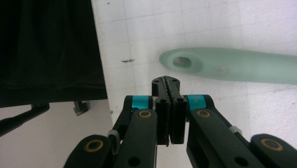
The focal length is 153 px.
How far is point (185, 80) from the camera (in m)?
0.135
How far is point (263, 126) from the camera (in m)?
0.136
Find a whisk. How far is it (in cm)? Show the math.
Position in the image: (231, 64)
Edge pixels: (227, 79), (229, 48)
Apparent span = √((229 − 227)² + (79 − 48)²) = 31 px
Actual span ≈ 2.3 cm
Distance = focal length × actual span ÷ apparent span = 153 × 2.3 ÷ 31 = 11.4 cm
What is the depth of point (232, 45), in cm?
13.1
